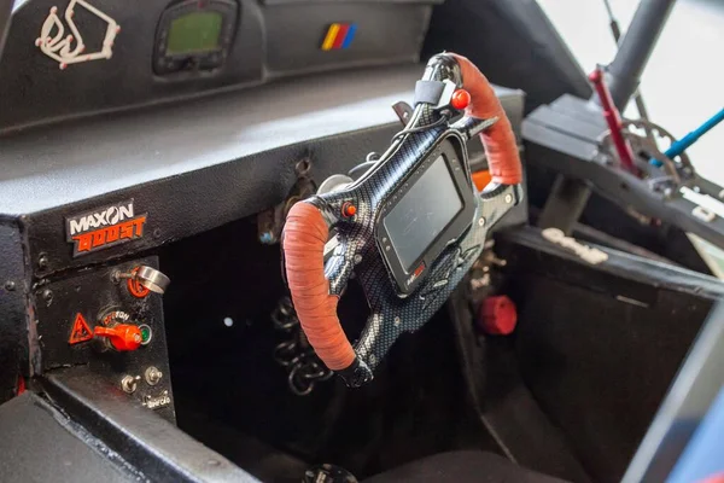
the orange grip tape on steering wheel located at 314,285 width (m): 0.03
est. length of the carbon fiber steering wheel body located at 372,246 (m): 0.31
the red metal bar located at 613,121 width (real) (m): 0.02
